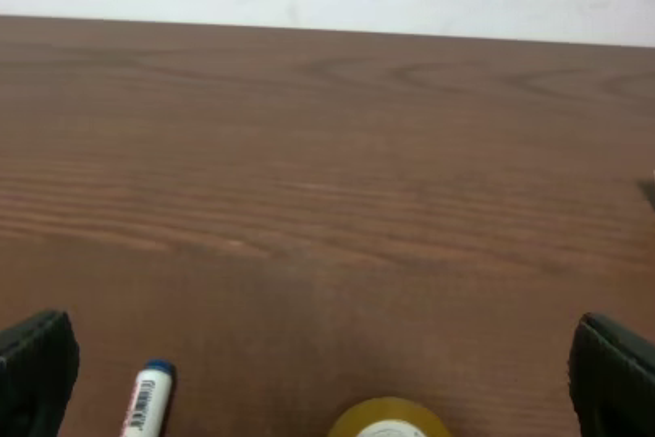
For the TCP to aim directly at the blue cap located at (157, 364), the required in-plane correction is 0.071m left and 0.119m down.
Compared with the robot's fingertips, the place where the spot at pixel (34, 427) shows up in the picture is lower.
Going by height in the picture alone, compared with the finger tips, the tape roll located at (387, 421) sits lower.
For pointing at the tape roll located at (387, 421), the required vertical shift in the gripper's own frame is down.
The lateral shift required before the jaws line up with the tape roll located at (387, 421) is 0.030m right.
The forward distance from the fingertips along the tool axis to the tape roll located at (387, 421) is 0.074m.
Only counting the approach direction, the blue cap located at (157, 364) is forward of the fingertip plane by 0.102m.
